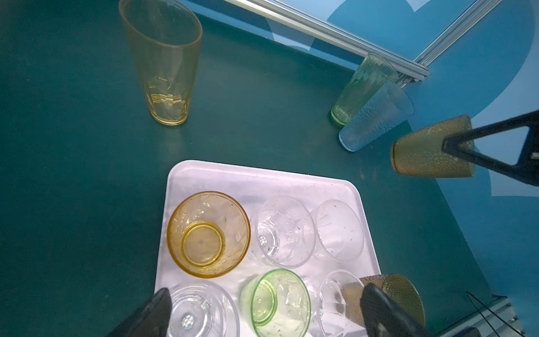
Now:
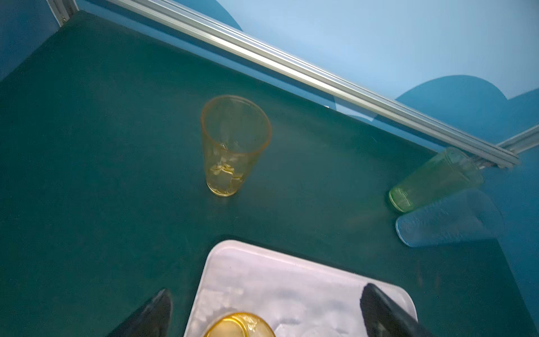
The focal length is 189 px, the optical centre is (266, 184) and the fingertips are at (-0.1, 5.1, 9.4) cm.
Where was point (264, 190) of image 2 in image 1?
[214, 117]
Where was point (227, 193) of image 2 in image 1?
[175, 121]
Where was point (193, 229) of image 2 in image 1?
[147, 157]
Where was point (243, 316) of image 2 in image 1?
[214, 221]
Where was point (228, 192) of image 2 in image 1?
[176, 120]
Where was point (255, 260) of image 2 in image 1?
[217, 176]
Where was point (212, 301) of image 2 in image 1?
[180, 215]
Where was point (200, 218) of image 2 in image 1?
[152, 147]
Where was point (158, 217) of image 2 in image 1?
[105, 150]
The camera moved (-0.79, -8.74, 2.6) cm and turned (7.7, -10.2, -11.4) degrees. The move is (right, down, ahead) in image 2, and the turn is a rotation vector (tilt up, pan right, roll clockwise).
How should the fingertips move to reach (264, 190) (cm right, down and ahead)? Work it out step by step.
Same point in image 1: (214, 117)
Lens distortion: small, but non-square pixels can throw off triangulation
Estimated depth ~ 34.3 cm
Right of the camera ~ -0.3 cm
Down from the camera ~ 0.9 cm
From the fingertips = (right, down, depth) - fingertips = (-0.3, 0.9, 34.3) - (-0.1, 5.1, 9.4) = (-0.2, -4.2, 24.9) cm
Is that point where the fingertips would close? no
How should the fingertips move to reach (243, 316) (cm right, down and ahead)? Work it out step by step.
Same point in image 1: (214, 221)
Lens distortion: small, but non-square pixels can throw off triangulation
Estimated depth ~ 25.2 cm
Right of the camera ~ -3.0 cm
Down from the camera ~ 16.2 cm
From the fingertips = (right, down, depth) - fingertips = (-3.0, 16.2, 25.2) - (-0.1, 5.1, 9.4) = (-2.9, 11.1, 15.8) cm
Is that point where the fingertips would close? no
